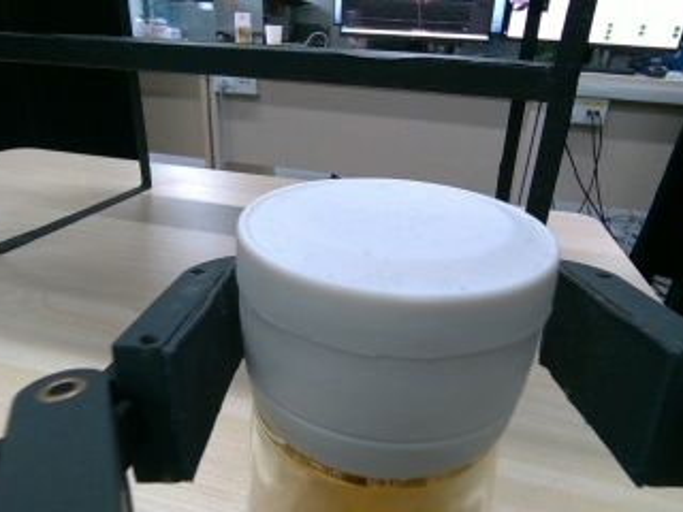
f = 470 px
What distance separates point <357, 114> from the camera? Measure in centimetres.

149.7

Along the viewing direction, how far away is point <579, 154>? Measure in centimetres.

136.3

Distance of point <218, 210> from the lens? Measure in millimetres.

410

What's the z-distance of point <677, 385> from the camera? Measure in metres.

0.061

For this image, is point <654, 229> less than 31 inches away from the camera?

no

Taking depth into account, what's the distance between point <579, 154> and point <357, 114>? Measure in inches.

27.0

